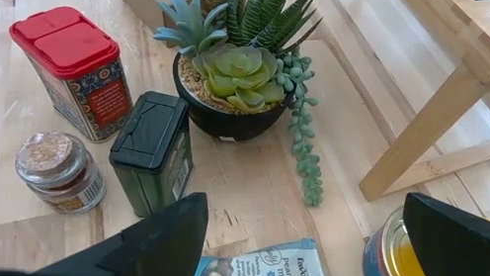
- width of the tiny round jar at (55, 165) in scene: 4.1 cm
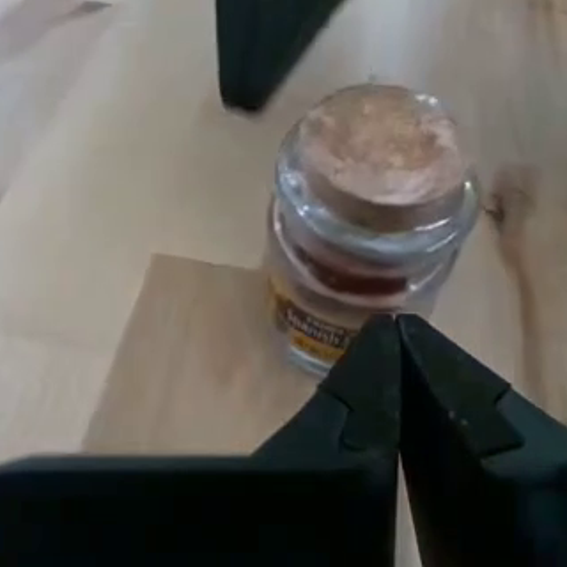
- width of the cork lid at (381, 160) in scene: 3.0 cm
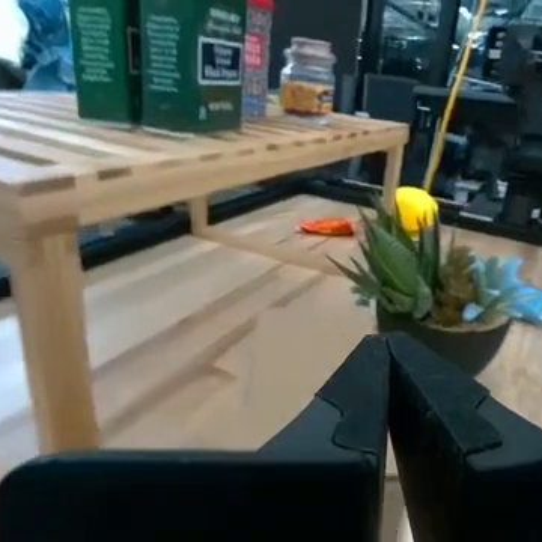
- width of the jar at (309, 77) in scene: 4.0 cm
